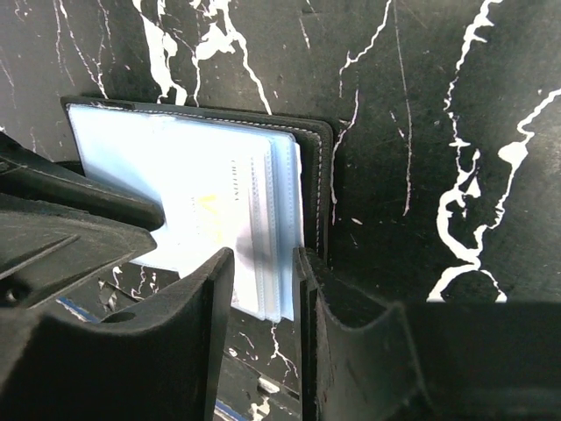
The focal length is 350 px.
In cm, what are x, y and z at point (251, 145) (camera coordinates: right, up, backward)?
(-1.2, 2.7, -13.5)

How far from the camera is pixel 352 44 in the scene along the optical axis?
0.110 metres

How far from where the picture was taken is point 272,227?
14.9 centimetres

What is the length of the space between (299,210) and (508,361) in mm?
112

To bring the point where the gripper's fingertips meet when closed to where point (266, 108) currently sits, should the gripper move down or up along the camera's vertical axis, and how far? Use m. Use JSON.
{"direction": "up", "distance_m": 0.058}

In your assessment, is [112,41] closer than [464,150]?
No

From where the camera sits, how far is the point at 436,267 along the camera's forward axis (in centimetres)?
13.0

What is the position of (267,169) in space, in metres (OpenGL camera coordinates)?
(-0.005, 0.017, -0.137)

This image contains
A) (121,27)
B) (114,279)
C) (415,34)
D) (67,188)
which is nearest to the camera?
(415,34)

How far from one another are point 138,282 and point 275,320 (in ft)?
0.382

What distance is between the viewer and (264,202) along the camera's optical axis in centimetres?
14.5

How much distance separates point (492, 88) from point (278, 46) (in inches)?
2.76

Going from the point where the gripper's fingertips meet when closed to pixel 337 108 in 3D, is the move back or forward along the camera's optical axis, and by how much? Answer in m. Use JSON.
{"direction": "back", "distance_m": 0.028}

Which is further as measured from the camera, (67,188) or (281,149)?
(67,188)

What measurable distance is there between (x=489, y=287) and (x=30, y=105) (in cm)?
27.1

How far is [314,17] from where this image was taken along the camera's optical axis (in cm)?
11.2

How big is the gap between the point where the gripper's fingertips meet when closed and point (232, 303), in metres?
0.047

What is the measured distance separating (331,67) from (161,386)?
0.105 metres

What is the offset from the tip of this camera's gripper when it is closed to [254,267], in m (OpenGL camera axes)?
(-0.004, -0.008, -0.014)

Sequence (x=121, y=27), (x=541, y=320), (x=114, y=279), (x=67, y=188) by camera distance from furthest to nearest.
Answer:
(x=114, y=279)
(x=67, y=188)
(x=121, y=27)
(x=541, y=320)

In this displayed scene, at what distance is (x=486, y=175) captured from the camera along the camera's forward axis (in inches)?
4.26

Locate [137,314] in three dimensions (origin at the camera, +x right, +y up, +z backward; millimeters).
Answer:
(-32, -22, -75)

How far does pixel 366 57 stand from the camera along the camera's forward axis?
0.110m

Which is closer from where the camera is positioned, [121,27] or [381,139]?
[381,139]

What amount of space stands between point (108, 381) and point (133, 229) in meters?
0.136

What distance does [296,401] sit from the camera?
0.726ft

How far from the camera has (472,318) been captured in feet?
0.111
